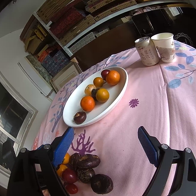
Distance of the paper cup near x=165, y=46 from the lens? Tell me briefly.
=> That's 17.6 cm.
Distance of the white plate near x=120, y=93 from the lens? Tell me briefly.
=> That's 20.2 cm.
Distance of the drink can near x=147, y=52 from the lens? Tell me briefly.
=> That's 22.7 cm.
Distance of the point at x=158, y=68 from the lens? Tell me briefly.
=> That's 22.6 cm.
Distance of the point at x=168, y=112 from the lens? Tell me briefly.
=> That's 13.4 cm.
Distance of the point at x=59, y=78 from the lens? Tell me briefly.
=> That's 136.7 cm.
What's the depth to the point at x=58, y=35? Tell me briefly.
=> The camera is 89.8 cm from the point at x=58, y=35.
